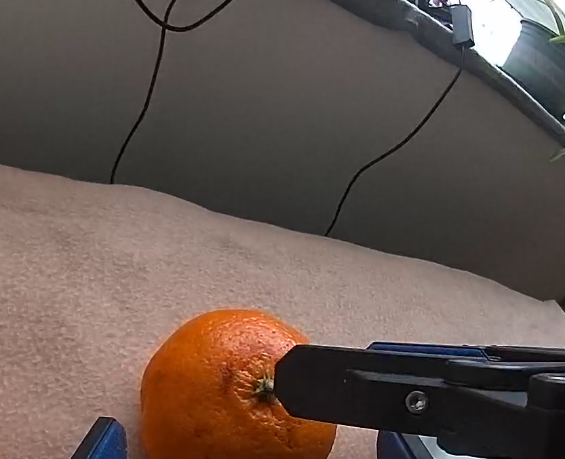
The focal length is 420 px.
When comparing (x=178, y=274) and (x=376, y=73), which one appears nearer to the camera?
(x=178, y=274)

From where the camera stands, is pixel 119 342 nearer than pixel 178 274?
Yes

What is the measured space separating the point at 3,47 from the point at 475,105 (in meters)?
0.47

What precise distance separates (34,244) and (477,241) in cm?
56.5

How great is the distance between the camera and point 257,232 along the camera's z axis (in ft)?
0.91

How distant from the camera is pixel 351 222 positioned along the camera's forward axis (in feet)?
1.59

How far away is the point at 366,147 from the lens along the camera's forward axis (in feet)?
1.40

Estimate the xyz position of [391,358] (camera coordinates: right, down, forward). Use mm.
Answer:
(25, 29, 90)

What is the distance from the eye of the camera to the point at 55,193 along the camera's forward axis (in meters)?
0.22

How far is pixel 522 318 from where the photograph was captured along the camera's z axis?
1.266ft

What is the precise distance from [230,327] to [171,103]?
0.901 feet

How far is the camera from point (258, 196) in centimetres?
43.3

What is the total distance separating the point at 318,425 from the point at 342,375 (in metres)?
0.04

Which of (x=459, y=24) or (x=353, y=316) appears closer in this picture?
(x=353, y=316)

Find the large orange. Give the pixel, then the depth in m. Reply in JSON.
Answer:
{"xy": [239, 408], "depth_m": 0.114}

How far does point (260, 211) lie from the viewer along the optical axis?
0.45m

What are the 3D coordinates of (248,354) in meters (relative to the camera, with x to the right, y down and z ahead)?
(-0.011, 0.039, 0.127)

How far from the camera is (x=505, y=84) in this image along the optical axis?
418 mm
